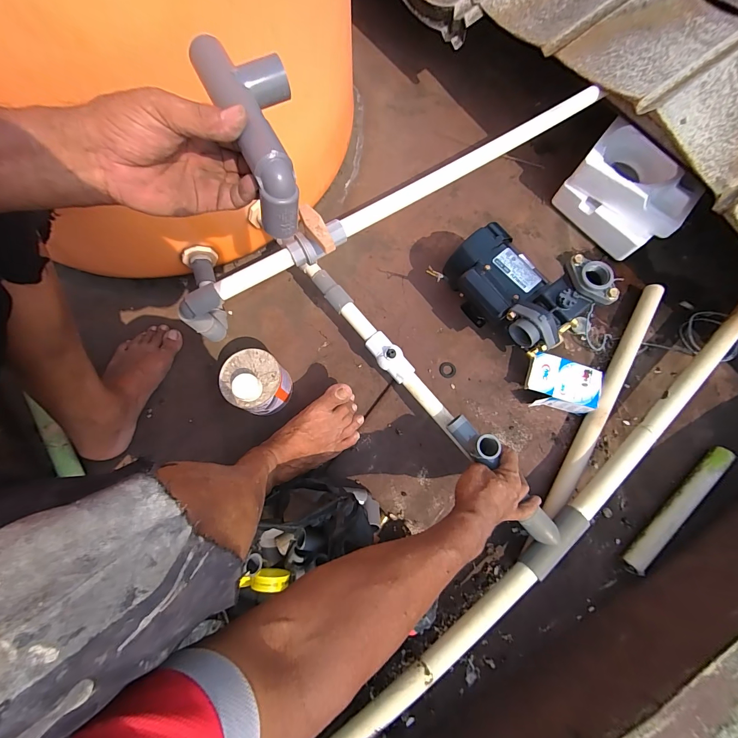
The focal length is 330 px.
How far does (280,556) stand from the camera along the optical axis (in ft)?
1.75

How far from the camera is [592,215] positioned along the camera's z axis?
27.17 inches

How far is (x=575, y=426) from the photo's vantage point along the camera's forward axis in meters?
0.62

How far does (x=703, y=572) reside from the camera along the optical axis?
19.44 inches

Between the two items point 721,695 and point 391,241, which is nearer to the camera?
point 721,695

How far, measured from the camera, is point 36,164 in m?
0.25

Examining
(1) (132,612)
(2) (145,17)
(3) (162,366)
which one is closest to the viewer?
(1) (132,612)

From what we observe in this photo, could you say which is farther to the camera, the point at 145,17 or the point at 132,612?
the point at 145,17

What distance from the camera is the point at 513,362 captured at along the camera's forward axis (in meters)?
0.66

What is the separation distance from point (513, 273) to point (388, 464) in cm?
39.3

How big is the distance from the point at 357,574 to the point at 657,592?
509mm

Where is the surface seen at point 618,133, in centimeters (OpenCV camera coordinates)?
(48.6, -45.9, 65.1)

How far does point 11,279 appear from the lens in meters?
0.37

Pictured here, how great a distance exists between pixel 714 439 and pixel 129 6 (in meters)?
1.01

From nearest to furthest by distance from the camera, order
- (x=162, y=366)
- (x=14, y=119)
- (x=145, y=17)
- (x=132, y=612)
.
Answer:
(x=132, y=612), (x=14, y=119), (x=145, y=17), (x=162, y=366)

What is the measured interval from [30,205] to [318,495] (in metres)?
0.44

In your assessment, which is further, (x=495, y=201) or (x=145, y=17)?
(x=495, y=201)

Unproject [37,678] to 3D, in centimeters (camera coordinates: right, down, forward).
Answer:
(-11.3, 10.6, 11.4)

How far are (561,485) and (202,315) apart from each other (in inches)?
25.34

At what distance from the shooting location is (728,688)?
37.0 centimetres

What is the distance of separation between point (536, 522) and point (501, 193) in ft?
2.24

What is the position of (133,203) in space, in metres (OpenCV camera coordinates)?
(-0.199, -0.140, 0.283)

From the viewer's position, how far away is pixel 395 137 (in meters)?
0.81
